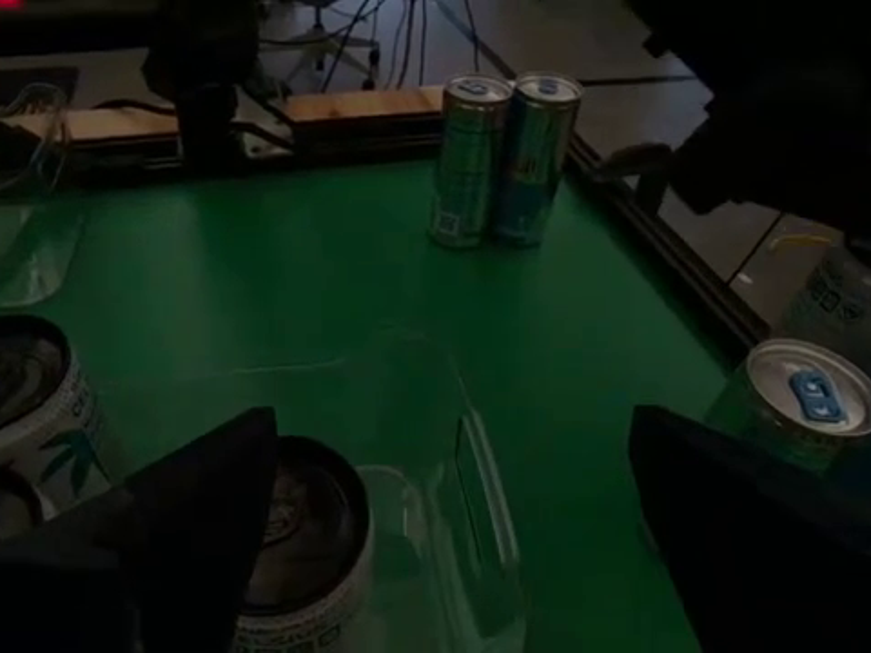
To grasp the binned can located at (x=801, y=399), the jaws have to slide right.
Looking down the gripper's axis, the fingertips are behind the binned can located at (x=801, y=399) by 116 millimetres.
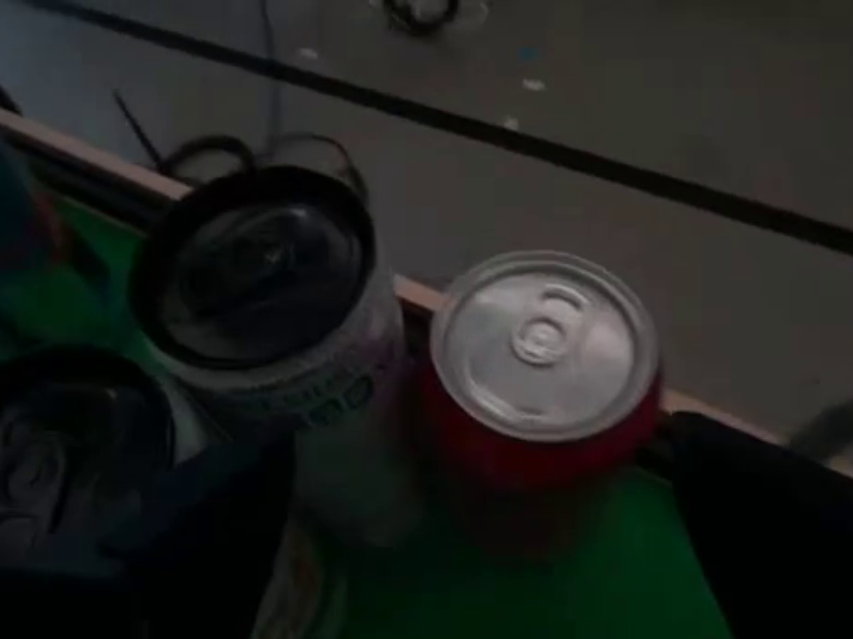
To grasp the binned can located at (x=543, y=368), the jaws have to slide right.
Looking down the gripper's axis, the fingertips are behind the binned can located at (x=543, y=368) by 39 millimetres.
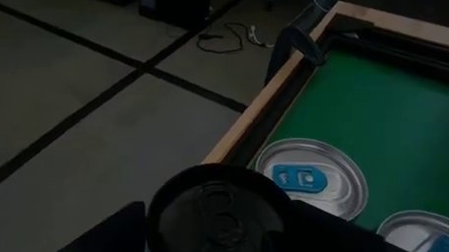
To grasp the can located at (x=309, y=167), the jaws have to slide right.
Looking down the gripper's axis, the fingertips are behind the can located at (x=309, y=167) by 48 millimetres.
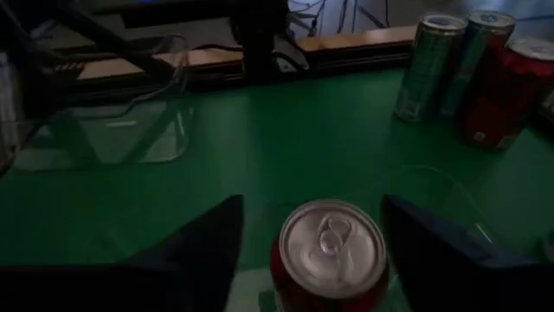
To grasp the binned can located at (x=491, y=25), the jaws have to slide right.
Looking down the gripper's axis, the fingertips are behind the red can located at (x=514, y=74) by 210 millimetres.
